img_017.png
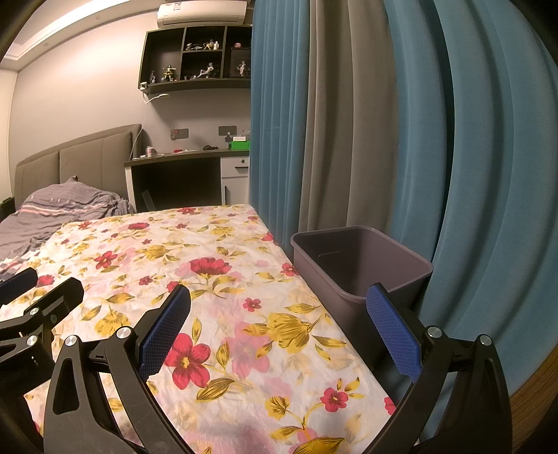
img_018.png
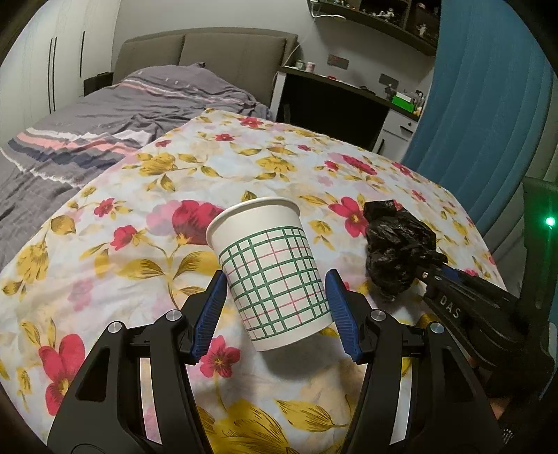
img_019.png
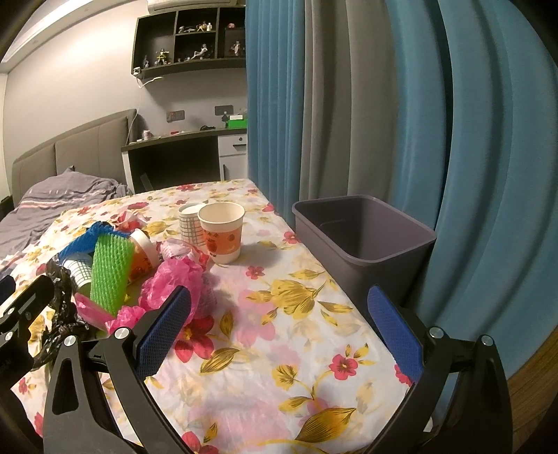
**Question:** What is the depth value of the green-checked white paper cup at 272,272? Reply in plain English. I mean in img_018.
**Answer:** Roughly 10.1 centimeters from the viewpoint.

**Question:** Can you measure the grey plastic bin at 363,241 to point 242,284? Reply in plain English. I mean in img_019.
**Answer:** Roughly 37.2 centimeters in a straight line.

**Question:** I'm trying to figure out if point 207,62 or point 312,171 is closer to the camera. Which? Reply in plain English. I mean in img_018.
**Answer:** Point 312,171.

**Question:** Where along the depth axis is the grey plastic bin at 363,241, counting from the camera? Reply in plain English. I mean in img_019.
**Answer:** 53.9 centimeters or so.

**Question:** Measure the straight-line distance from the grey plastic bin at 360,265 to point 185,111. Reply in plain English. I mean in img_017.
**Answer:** Just about 192.5 centimeters.

